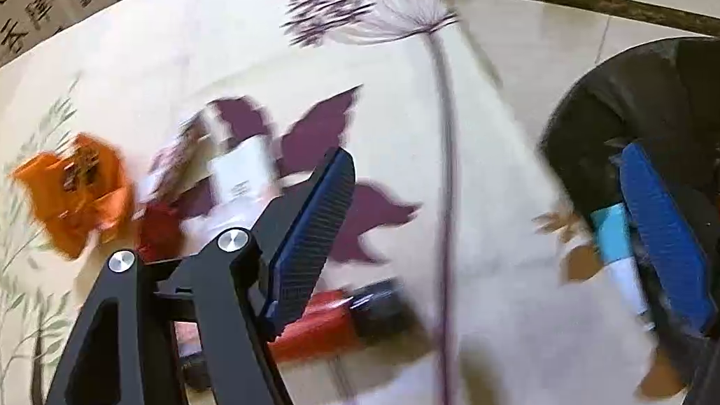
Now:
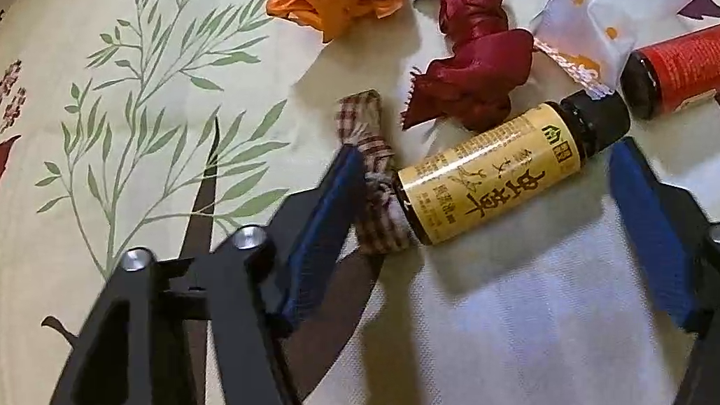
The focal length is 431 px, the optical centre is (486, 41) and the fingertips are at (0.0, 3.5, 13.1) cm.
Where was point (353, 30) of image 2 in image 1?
[105, 239]
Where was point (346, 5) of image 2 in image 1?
[77, 234]
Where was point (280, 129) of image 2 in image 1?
[68, 312]
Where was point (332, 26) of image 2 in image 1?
[71, 249]
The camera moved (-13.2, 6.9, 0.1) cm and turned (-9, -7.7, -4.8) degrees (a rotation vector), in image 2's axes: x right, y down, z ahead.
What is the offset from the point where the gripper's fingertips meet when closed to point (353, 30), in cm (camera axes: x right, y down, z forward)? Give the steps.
Match in image 1: (105, 239)
Lens distortion: too large to triangulate
Estimated depth: about 17.9 cm
Right of the camera: about -5.7 cm
Down from the camera: about -0.5 cm
Offset = (right, down, depth) - fingertips = (-5.7, -0.5, 17.9) - (0.0, 3.5, 13.1) = (-5.7, -4.0, 4.8) cm
Is that point where the fingertips would close? no
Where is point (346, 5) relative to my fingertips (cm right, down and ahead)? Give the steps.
Match in image 1: (77, 234)
Lens distortion: too large to triangulate
Estimated depth: about 14.7 cm
Right of the camera: about -5.0 cm
Down from the camera: about -1.3 cm
Offset = (right, down, depth) - fingertips = (-5.0, -1.3, 14.7) - (0.0, 3.5, 13.1) = (-5.0, -4.8, 1.6) cm
Is that point where the fingertips would close? no
